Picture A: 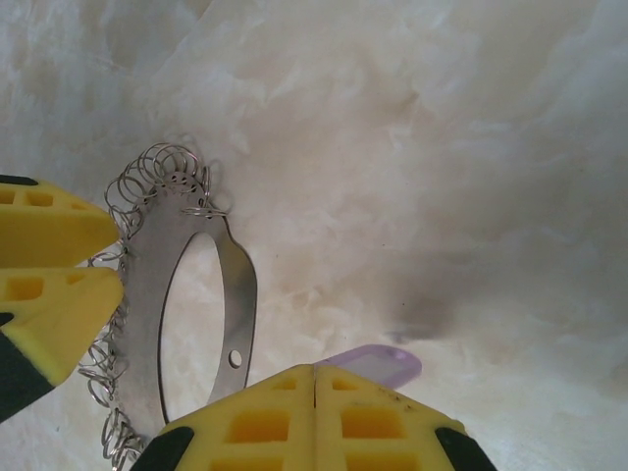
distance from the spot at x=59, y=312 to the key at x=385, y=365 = 11cm.
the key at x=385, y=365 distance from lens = 15cm.
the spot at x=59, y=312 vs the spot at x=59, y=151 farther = The spot at x=59, y=151.
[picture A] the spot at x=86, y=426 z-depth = 27cm.
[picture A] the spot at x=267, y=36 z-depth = 19cm.
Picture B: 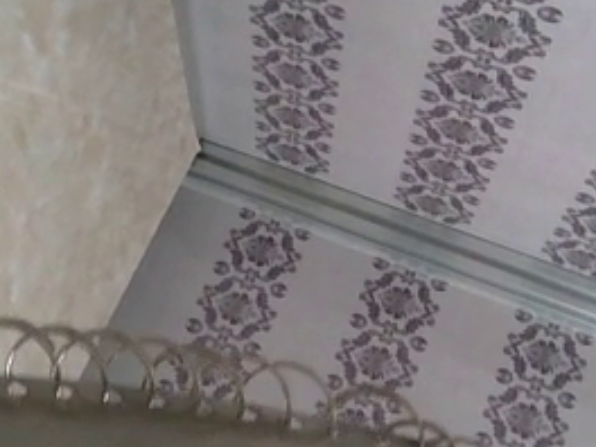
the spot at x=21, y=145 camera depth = 46cm.
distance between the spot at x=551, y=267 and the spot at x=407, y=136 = 20cm.
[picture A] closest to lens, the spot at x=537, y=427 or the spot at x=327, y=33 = The spot at x=537, y=427.
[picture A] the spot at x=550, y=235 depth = 12cm.
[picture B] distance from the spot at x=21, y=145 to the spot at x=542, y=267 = 50cm.
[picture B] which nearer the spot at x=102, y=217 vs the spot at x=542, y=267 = The spot at x=102, y=217.
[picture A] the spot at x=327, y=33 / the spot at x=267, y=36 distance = 4cm.
